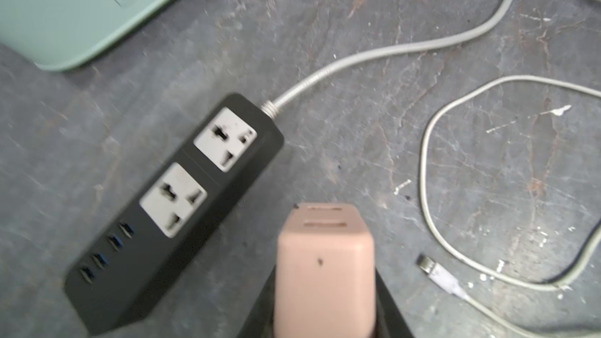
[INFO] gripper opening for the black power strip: 0.055 metres
